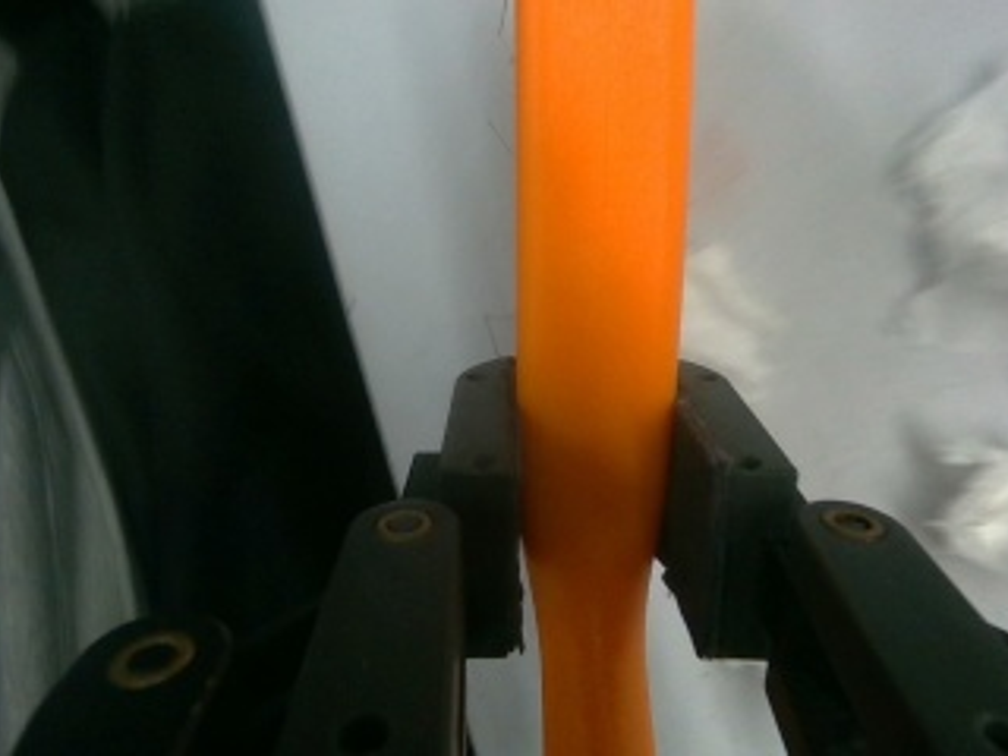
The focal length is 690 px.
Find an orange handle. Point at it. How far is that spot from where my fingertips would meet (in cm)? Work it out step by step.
Where the fingertips would meet: at (579, 417), depth ≈ 11.2 cm
Orange handle: at (603, 48), depth ≈ 7.9 cm
Ahead = object depth − fingertip depth = 7.9 − 11.2 = -3.3 cm
Right of the fingertips ≈ 0.0 cm
Down from the fingertips ≈ -4.4 cm
Total distance = √(ahead² + right² + down²) = √((-3.3)² + 0.0² + (-4.4)²) = 5.5 cm
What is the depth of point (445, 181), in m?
0.193
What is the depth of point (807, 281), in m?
0.176
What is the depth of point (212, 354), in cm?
22.7
